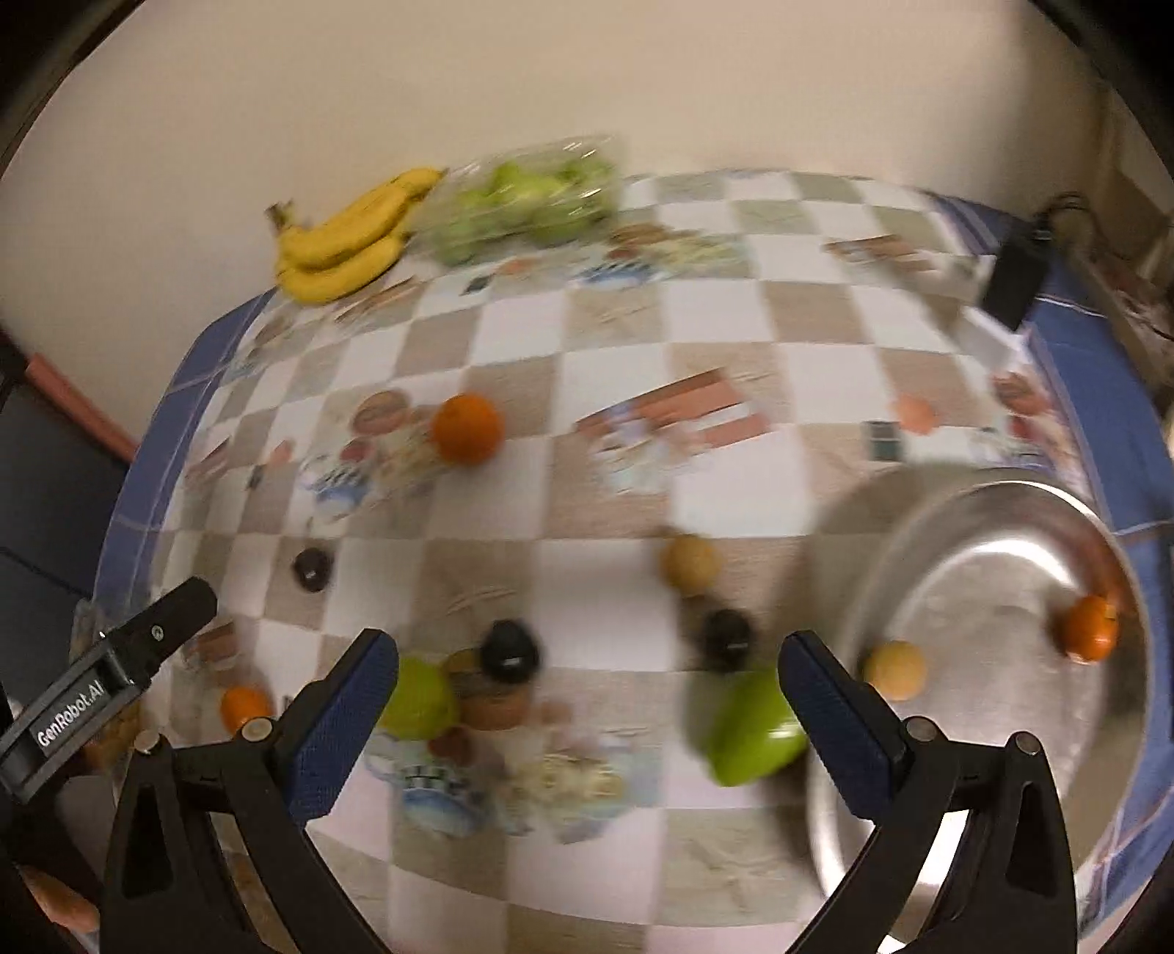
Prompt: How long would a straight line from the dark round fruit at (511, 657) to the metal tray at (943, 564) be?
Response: 205 mm

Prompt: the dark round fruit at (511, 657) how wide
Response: 26 mm

